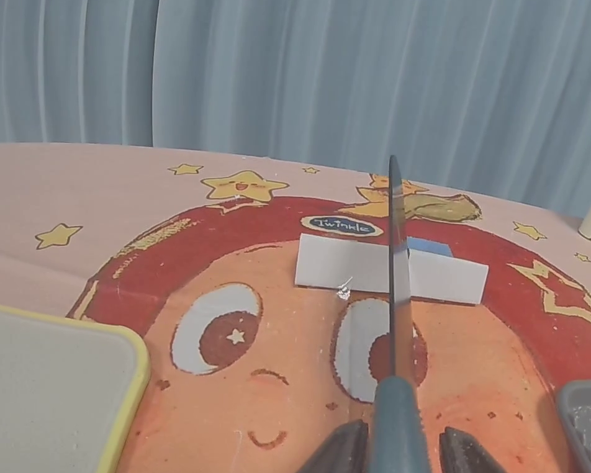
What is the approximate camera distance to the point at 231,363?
143mm

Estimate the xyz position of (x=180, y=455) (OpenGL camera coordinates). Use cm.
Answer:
(-4.7, -7.6, -10.5)

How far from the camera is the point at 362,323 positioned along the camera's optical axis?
6.55 inches

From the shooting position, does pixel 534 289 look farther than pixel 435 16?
No

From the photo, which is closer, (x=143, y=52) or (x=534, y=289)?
(x=534, y=289)

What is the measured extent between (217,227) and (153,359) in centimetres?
12.7

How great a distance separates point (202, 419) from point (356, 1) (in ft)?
2.88

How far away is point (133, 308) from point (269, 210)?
5.72 inches

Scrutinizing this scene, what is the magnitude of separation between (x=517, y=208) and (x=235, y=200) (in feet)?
1.15

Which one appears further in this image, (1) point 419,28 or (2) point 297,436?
(1) point 419,28

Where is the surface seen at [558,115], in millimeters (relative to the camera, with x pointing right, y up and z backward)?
(747, 391, -717)

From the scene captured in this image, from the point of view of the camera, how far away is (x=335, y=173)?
39.8 centimetres

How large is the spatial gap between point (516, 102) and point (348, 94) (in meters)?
0.47

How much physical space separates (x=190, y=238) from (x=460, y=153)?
80.7 centimetres

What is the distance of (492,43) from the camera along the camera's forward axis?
2.157 feet

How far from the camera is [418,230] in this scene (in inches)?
10.76

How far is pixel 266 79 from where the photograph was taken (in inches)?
32.73

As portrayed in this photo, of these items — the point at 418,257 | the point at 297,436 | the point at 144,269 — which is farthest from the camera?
the point at 144,269

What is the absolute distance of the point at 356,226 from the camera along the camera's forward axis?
0.27 metres

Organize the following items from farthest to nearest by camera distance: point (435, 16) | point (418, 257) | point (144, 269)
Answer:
1. point (435, 16)
2. point (144, 269)
3. point (418, 257)

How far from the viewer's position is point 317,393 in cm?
12.9

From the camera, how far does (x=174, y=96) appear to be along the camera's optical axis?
0.85 metres

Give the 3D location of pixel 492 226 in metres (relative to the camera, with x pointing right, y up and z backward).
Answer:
(0.204, 0.013, -0.296)
